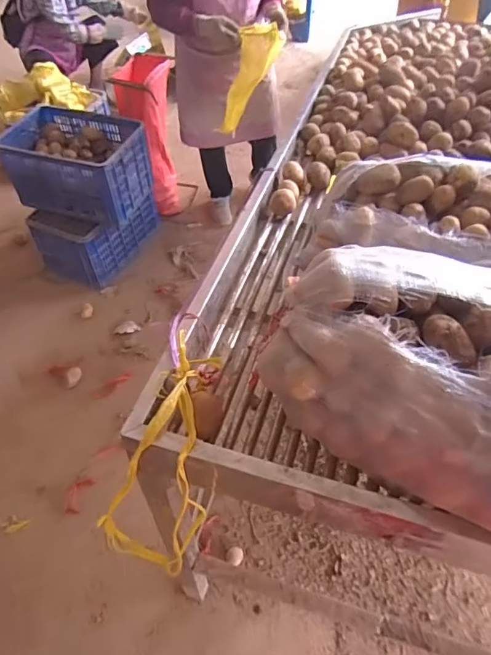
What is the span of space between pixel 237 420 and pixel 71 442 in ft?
3.504

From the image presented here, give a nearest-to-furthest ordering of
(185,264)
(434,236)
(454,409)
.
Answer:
(454,409), (434,236), (185,264)

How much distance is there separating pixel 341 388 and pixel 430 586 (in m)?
1.079

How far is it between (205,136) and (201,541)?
1.550m

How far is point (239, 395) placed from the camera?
0.762m

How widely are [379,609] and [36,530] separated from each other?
3.454ft

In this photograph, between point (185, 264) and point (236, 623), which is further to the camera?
point (185, 264)

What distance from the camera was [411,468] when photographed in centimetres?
57.3

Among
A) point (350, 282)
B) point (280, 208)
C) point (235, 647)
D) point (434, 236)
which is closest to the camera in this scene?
point (350, 282)

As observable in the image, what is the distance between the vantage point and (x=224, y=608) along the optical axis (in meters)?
1.297

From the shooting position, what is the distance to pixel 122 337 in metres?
1.885

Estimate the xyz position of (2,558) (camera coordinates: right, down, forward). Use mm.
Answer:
(-731, 694, 1394)

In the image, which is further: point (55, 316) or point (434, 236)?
point (55, 316)

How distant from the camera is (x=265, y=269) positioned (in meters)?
0.979

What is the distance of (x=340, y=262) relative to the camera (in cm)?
62.7

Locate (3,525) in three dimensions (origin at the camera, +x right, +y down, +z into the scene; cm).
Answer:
(-75.7, 62.0, 145.1)

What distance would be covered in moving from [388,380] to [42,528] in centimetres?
132.5

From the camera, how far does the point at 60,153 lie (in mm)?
1846

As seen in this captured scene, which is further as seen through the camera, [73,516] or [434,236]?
[73,516]

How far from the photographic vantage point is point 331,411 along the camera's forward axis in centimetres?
60.6

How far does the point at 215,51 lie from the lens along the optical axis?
1.639m

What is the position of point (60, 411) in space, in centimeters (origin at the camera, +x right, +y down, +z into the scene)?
(-66.4, 30.2, 166.2)

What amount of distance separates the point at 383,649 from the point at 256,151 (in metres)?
1.956
